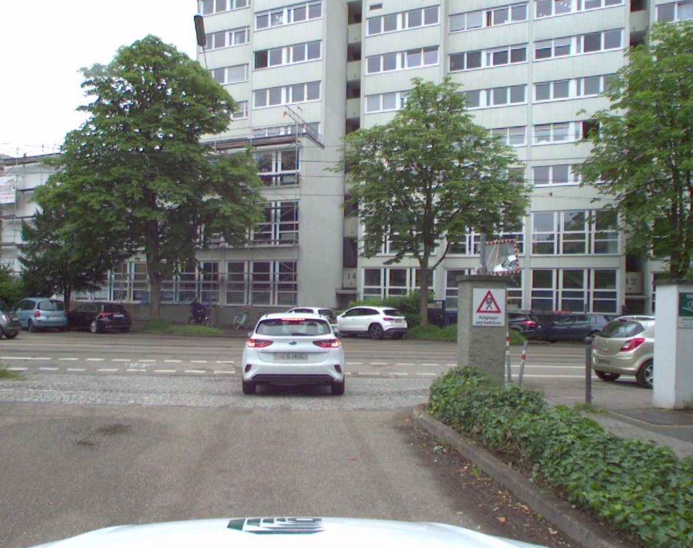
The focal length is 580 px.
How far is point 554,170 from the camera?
4033 centimetres

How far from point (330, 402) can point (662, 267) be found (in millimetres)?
38630

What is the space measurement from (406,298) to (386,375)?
70.1ft

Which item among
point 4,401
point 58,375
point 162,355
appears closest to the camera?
point 4,401

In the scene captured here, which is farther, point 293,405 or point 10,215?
point 10,215

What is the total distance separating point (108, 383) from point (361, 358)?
27.2 feet

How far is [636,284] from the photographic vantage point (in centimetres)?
4273

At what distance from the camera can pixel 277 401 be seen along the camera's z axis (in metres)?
9.02

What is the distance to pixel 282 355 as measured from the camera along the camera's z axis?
9.63 meters

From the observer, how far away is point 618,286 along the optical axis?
3879 cm

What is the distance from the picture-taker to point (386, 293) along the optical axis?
135 ft

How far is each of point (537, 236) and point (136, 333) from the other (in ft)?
89.1

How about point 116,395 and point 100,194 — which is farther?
point 100,194

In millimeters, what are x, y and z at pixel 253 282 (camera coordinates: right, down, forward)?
(-6144, 534, 36444)

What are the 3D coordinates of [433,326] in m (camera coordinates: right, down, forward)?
(4.09, 2.65, 29.74)

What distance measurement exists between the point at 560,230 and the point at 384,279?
1308 cm

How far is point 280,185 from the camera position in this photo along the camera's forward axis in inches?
1435

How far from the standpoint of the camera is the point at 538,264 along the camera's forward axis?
40.1 meters

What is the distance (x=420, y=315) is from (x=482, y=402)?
2405 cm

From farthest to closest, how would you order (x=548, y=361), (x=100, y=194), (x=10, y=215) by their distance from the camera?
(x=10, y=215)
(x=100, y=194)
(x=548, y=361)

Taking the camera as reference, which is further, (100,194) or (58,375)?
(100,194)

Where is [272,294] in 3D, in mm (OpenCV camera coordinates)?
(-4897, 1309, 36162)

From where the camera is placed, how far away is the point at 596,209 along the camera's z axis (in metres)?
39.4
